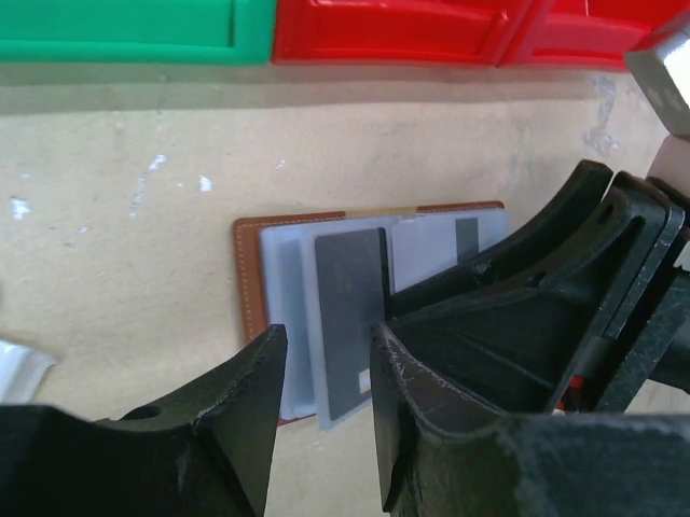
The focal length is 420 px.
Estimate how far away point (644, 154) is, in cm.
31.8
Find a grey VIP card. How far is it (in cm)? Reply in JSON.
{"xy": [350, 259], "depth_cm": 20.7}
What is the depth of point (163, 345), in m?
0.189
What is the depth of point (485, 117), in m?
0.255
